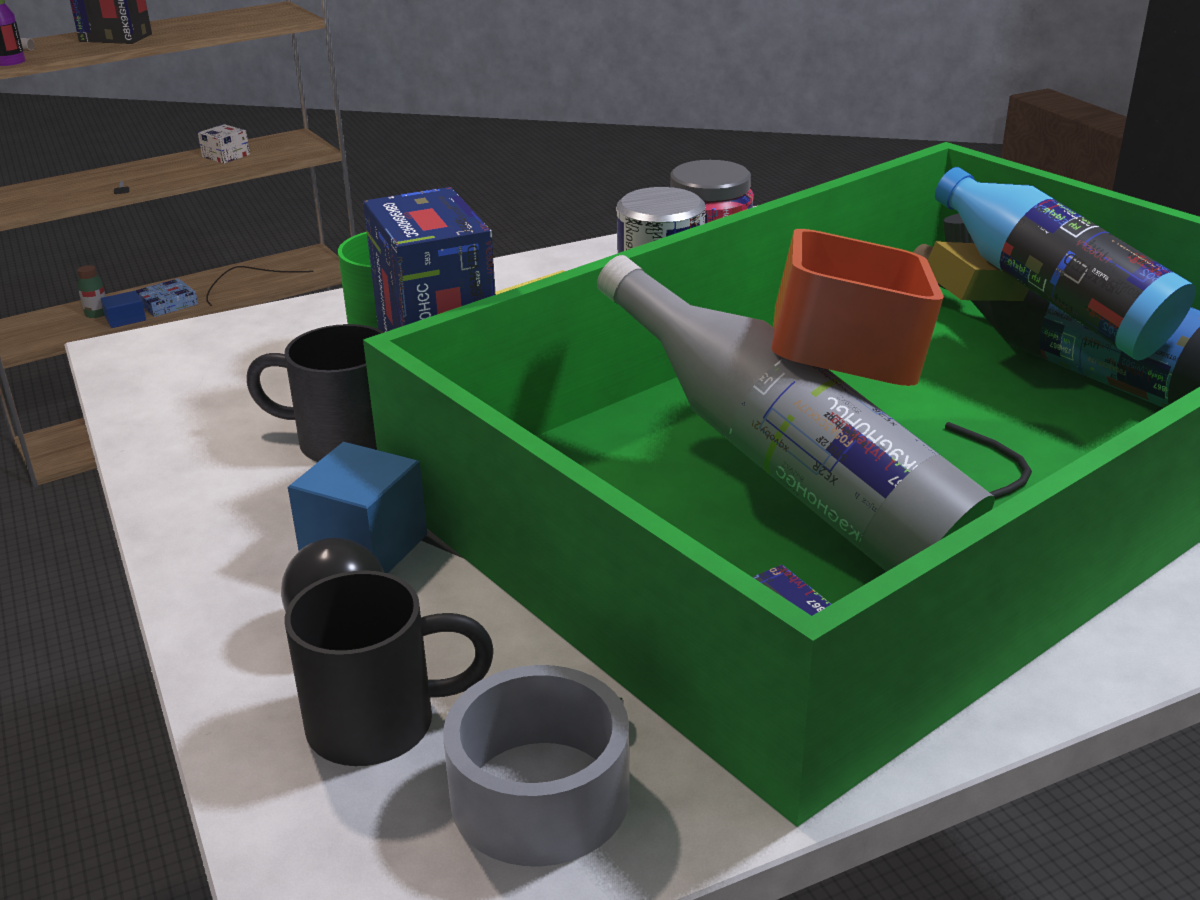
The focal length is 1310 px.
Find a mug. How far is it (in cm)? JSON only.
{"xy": [376, 680], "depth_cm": 66.7}
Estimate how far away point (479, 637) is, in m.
0.696
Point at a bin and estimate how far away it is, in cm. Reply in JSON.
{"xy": [856, 311], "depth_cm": 79.2}
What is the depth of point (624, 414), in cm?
100.1
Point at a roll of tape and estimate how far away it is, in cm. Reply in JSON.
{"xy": [542, 808], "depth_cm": 61.4}
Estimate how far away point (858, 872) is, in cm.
156.0
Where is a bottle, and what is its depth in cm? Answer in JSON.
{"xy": [1071, 262], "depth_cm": 92.9}
